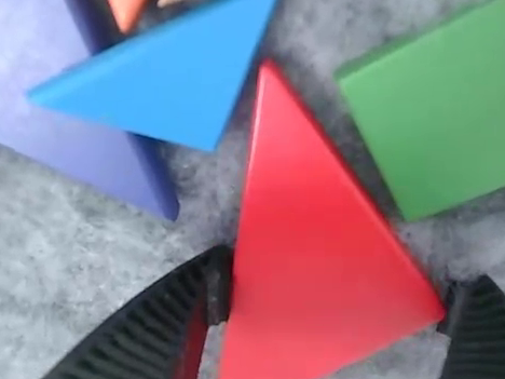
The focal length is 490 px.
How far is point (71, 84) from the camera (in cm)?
8.3
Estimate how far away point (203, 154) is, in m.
0.104
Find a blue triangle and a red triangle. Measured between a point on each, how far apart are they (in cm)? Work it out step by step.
Blue triangle: at (164, 79), depth ≈ 8.6 cm
Red triangle: at (315, 272), depth ≈ 10.7 cm
Offset in the image plane ≈ 4.7 cm
Depth offset = 10.7 - 8.6 = 2.1 cm
Distance = √(offset in the image plane² + depth offset²) = √(4.7² + 2.1²) = 5.1 cm
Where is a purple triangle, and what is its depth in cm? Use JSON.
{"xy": [7, 63], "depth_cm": 8.9}
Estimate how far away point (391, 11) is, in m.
0.090
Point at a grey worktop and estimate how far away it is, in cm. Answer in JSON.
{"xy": [9, 283], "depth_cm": 12.1}
